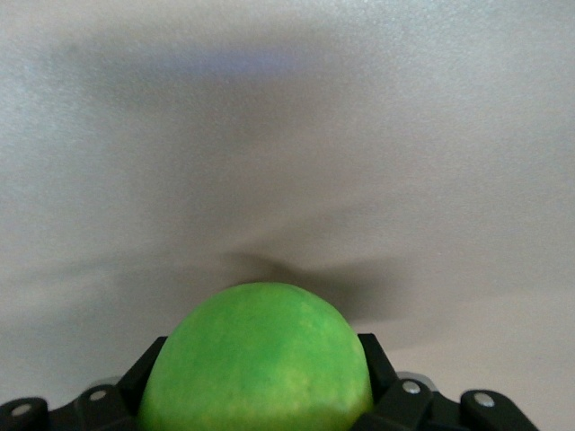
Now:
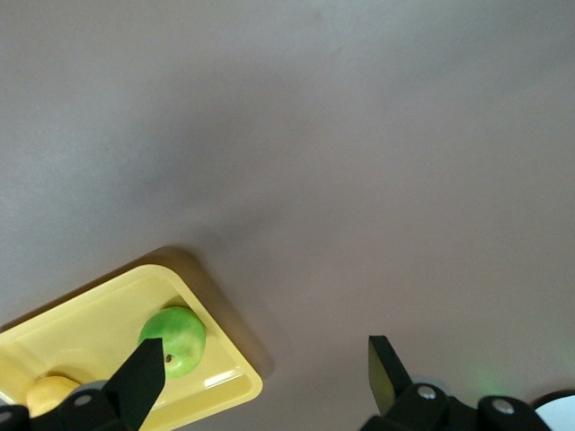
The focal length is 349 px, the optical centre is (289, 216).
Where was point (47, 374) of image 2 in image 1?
out of view
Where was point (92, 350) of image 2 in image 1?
out of view
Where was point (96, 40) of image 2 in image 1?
out of view
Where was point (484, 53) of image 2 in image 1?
[425, 175]
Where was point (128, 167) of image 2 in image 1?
out of view
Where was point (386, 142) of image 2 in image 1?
[181, 288]
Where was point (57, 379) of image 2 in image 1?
out of view
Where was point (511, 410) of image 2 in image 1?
on the gripper
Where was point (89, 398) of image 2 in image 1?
on the gripper
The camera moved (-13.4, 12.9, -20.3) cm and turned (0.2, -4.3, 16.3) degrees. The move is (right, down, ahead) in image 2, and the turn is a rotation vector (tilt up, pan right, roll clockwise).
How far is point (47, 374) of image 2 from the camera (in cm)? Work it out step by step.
Same point in image 1: out of view, so can't triangulate
Estimated depth ≈ 49.8 cm
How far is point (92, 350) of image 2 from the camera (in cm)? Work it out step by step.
Same point in image 1: out of view, so can't triangulate
Estimated depth ≈ 48.5 cm
